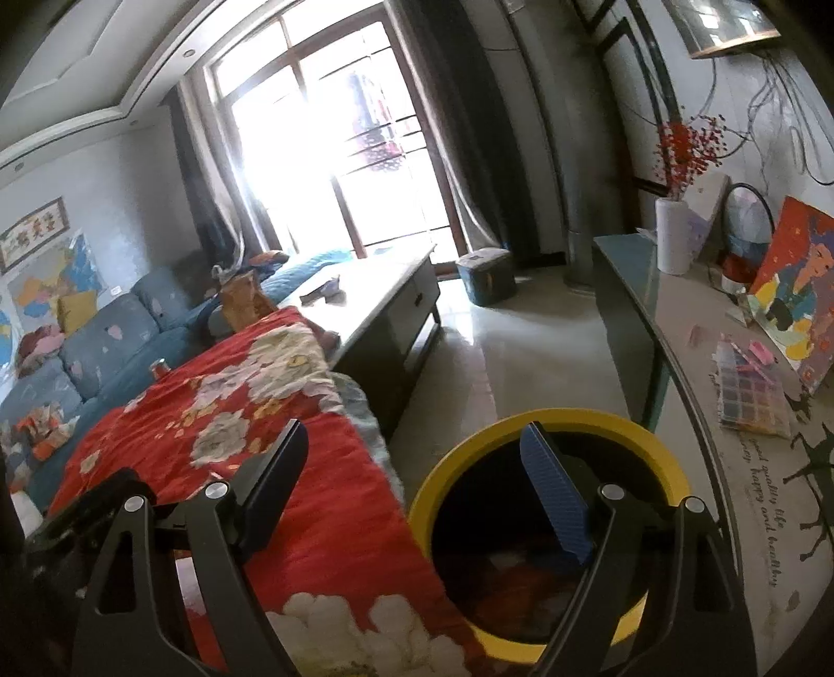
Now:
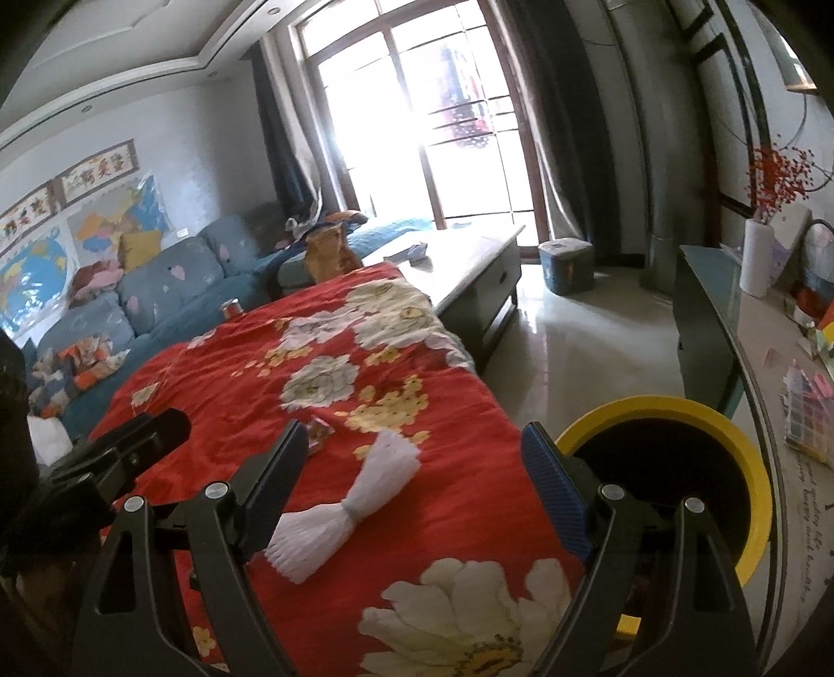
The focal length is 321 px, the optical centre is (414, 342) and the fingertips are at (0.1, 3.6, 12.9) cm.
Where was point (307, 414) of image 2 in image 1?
[207, 469]
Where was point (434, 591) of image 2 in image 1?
[294, 620]
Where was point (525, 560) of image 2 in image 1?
[369, 595]
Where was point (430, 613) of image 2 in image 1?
[294, 639]
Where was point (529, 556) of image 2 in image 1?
[374, 592]
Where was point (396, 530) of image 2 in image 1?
[268, 567]
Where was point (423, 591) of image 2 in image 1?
[286, 620]
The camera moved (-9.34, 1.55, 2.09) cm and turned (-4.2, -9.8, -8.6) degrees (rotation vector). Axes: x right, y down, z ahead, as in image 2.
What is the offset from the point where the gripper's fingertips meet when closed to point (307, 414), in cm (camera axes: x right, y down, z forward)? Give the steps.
In image 1: (207, 469)
Lens distortion: too large to triangulate
Estimated depth ≈ 33.6 cm
Right of the camera ≈ -11.9 cm
Down from the camera ≈ 7.9 cm
From the fingertips = (right, down, depth) - fingertips = (-11.9, 7.9, 33.6) - (0.1, 3.6, 12.9) = (-12.0, 4.3, 20.7) cm
Between the fingers? no
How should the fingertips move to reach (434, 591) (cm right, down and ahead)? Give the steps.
In image 1: (294, 620)
Lens distortion: too large to triangulate
Estimated depth ≈ 15.0 cm
Right of the camera ≈ 1.2 cm
Down from the camera ≈ 15.0 cm
From the fingertips = (right, down, depth) - fingertips = (1.2, 15.0, 15.0) - (0.1, 3.6, 12.9) = (1.1, 11.4, 2.1) cm
Between the fingers? no
